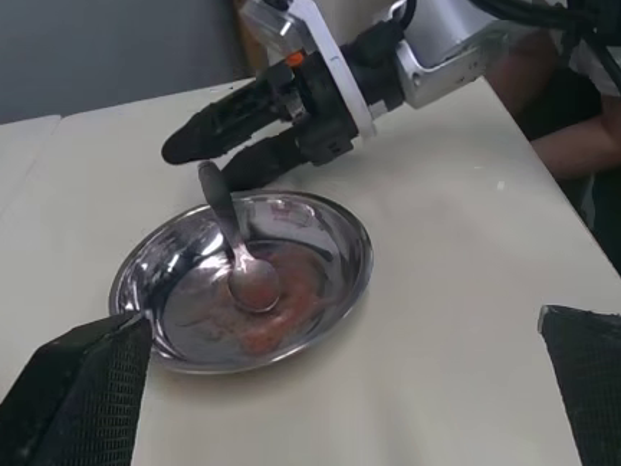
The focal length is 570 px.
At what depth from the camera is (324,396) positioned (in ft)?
0.874

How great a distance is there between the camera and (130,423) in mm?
87

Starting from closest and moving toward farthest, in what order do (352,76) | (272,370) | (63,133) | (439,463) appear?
(439,463) → (272,370) → (352,76) → (63,133)

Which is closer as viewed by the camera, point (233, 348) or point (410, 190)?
point (233, 348)

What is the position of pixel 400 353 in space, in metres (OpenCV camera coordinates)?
(0.045, 0.060, 0.279)

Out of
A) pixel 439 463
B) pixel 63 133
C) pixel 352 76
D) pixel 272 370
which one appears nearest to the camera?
pixel 439 463

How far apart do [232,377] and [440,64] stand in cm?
21.6

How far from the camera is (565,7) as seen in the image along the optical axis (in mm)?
299

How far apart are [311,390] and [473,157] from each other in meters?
0.218

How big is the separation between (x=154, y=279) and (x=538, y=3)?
259 millimetres

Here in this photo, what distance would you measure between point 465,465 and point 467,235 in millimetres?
151

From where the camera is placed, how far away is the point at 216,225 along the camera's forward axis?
0.368 metres

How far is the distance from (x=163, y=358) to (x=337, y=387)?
0.089m

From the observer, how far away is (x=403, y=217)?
36.2 centimetres

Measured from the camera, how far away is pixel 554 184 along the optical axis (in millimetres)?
367

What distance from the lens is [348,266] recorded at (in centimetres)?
31.6

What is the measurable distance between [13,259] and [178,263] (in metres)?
0.149

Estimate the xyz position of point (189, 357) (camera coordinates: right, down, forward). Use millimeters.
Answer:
(-63, 65, 288)

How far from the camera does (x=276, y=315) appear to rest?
0.307m

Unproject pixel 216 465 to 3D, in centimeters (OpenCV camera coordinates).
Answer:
(-4.2, 10.4, 24.5)

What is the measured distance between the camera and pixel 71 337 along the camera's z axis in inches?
3.17
